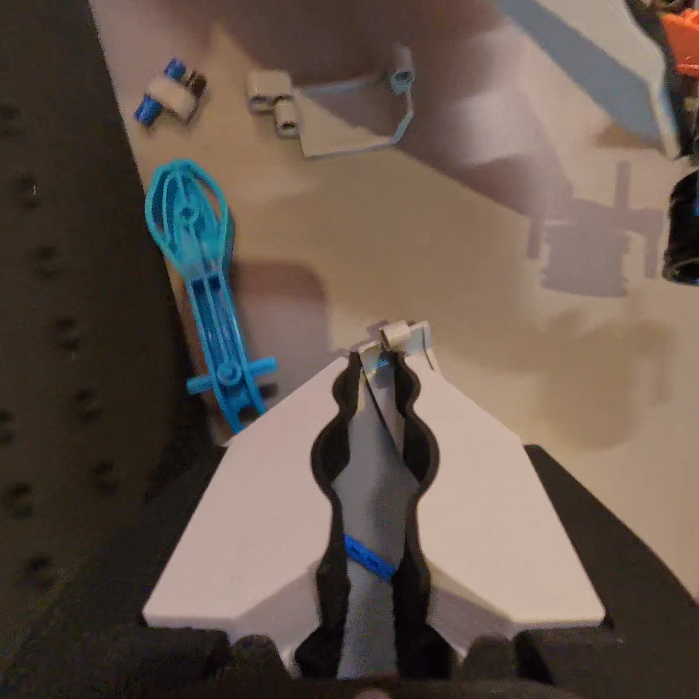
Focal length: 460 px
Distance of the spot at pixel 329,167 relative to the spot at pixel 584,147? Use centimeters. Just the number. 9.1
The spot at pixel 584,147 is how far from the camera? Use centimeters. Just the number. 16.8
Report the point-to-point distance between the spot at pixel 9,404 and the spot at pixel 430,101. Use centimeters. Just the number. 16.6
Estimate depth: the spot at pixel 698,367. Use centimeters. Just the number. 15.4
